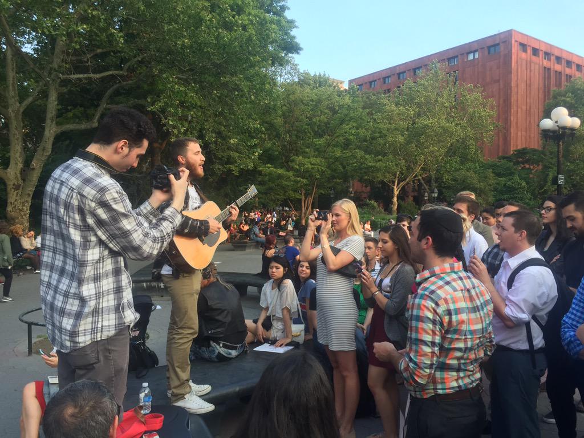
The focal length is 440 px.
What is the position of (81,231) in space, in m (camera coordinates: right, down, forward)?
(-1.02, 0.06, 2.15)

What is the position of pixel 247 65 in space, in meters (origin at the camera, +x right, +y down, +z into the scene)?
(-1.69, -5.79, 16.78)

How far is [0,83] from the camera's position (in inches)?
679

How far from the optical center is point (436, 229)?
7.95 ft

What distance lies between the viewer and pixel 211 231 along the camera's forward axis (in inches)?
123

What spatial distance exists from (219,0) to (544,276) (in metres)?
16.5

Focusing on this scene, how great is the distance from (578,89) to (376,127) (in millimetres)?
23750

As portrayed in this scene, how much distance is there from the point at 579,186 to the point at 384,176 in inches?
707

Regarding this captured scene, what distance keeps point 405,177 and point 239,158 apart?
27.7 m

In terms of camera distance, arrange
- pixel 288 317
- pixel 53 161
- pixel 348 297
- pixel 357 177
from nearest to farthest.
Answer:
1. pixel 348 297
2. pixel 288 317
3. pixel 53 161
4. pixel 357 177

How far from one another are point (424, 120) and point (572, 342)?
1552 inches

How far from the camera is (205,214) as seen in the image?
354 centimetres

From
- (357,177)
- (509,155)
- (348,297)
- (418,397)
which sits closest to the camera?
(418,397)

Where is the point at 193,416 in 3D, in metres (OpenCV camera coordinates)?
(-0.73, 1.47, 3.31)

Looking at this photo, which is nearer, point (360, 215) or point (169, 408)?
point (169, 408)

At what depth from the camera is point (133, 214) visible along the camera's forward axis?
2.21 metres

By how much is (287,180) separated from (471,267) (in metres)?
25.6

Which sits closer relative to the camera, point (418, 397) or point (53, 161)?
point (418, 397)

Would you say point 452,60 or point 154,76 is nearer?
point 154,76

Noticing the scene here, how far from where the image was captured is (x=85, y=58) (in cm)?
1586

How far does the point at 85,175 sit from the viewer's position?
7.04 feet

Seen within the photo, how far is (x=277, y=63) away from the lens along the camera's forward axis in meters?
23.5

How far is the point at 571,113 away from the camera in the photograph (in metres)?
42.4
